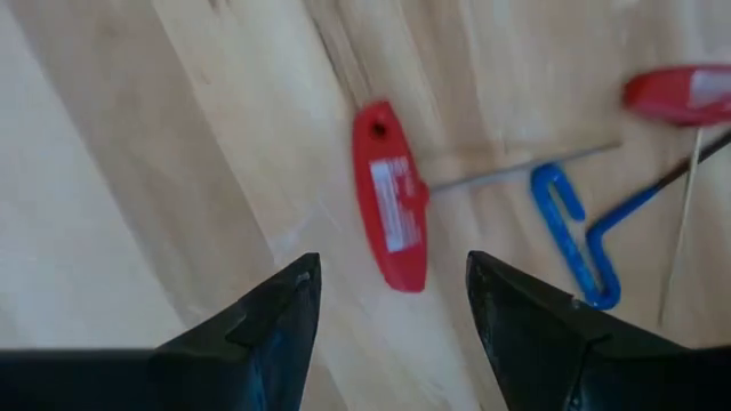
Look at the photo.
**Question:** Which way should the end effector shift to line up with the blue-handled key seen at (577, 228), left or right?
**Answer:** Right

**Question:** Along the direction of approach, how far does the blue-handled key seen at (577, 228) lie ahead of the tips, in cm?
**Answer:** Approx. 6.4 centimetres

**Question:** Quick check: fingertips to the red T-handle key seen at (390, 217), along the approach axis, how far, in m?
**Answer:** Approx. 0.038 metres

